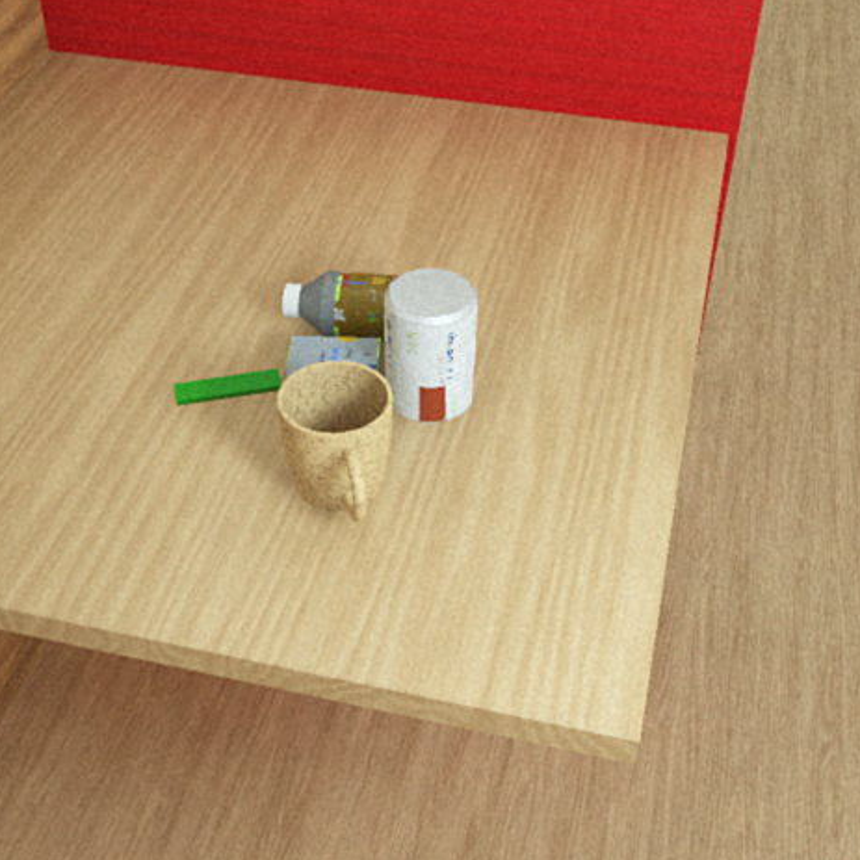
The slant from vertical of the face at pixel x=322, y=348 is 90°.
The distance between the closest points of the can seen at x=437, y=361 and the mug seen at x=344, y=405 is 4.4 centimetres.
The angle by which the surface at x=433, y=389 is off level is 90°.
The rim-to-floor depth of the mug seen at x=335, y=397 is 8.4 centimetres.
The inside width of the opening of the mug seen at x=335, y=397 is 8.0 centimetres.
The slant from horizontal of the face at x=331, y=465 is 86°.
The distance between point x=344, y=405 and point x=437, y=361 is 8.2 centimetres.
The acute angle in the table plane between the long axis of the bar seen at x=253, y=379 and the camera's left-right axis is 14°.
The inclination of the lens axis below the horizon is 42°.
